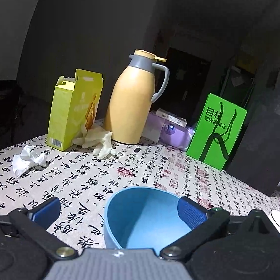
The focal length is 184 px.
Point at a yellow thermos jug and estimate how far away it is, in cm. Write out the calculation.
Location: (132, 105)
Opposite edges: (113, 87), (151, 105)
Size in the image = sqrt((151 - 113)^2 + (105 - 87)^2) = 42 px
Real size: about 13.8 cm
Distance = focal length * real size / size in the image = 184 * 13.8 / 42 = 60.5 cm
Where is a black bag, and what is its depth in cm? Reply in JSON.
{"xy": [265, 149], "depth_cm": 58.3}
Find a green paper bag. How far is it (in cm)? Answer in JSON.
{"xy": [216, 132], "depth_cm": 66.6}
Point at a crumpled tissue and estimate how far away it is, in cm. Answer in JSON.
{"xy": [27, 159], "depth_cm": 33.6}
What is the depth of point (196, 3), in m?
2.281
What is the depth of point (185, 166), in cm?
60.5
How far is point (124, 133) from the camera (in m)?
0.607
